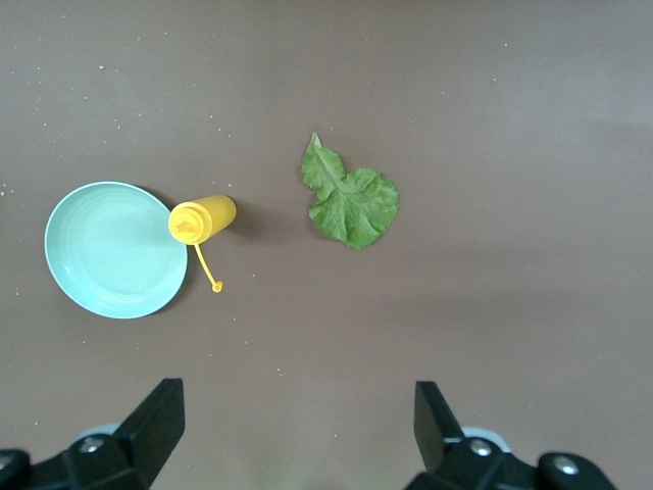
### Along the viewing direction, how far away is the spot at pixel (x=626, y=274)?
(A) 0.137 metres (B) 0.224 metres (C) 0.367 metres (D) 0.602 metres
D

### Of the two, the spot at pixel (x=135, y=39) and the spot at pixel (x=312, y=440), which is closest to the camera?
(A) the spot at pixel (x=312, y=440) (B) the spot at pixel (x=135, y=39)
B

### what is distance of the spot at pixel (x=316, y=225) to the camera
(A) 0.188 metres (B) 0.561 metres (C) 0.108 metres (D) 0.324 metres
B

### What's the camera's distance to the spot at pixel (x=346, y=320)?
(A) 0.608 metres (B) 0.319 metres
A

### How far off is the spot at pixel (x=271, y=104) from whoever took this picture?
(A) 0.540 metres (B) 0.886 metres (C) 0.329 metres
A

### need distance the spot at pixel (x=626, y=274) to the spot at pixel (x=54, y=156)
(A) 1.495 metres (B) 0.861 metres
B

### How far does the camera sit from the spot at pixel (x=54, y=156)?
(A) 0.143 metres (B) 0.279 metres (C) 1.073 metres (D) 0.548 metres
D

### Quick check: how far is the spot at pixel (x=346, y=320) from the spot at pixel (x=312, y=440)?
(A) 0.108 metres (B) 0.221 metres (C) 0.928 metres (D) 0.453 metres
B

